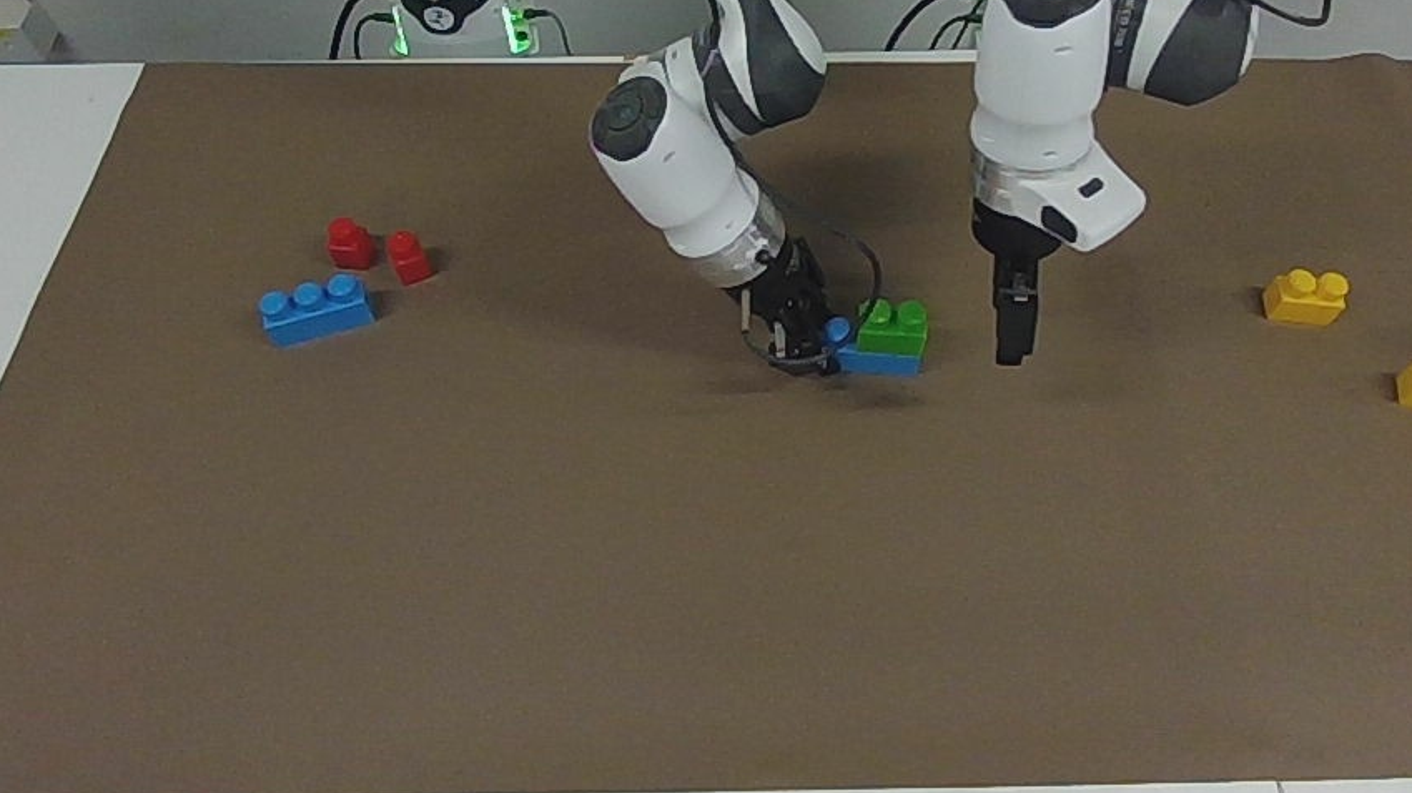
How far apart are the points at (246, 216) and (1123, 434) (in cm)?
92.5
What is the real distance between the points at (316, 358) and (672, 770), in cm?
51.4
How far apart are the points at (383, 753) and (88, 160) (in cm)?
75.2
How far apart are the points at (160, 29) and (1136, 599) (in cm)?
197.3
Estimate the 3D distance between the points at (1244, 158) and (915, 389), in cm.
49.6
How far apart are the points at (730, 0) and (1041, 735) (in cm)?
62.9
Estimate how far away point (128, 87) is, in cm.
119.5
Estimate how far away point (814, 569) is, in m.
0.88
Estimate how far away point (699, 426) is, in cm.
96.0
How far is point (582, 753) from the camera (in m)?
0.79
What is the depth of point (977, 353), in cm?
101.2
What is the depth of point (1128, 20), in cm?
70.6
